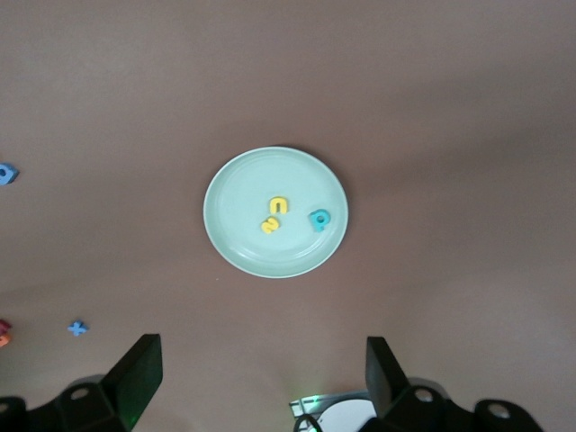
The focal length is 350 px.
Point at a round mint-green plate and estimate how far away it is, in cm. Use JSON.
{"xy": [263, 175], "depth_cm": 47.6}
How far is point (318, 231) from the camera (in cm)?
50.5
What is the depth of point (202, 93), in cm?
43.8
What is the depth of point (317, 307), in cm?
57.6
